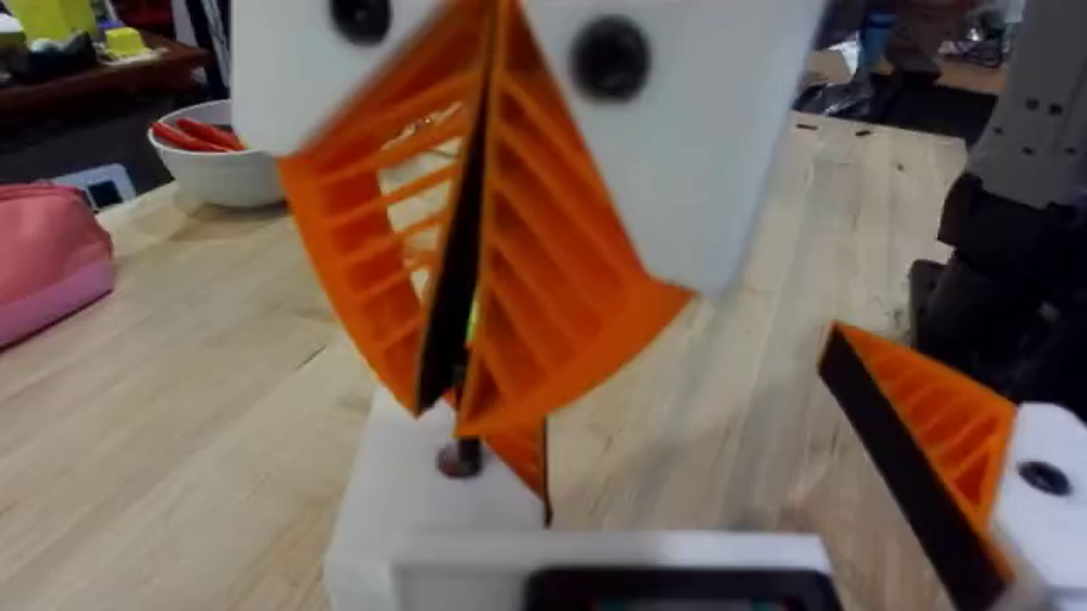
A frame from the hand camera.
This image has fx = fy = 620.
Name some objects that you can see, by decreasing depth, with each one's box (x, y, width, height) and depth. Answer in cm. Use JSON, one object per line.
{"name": "red chili pepper", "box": [177, 117, 69, 34], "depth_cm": 59.5}
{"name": "red chili pepper", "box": [151, 122, 78, 31], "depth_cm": 56.5}
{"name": "white bowl", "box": [148, 100, 136, 109], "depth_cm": 54.7}
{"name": "pink pouch", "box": [0, 183, 115, 165], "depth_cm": 44.1}

